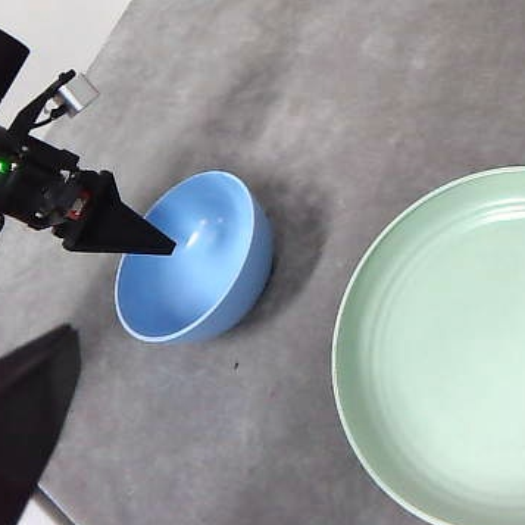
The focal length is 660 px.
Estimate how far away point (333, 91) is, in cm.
56.6
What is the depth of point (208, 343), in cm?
50.4
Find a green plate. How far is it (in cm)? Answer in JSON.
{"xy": [455, 403], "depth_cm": 36.6}
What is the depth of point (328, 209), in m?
0.502
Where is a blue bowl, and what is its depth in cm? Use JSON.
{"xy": [187, 296], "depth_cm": 51.7}
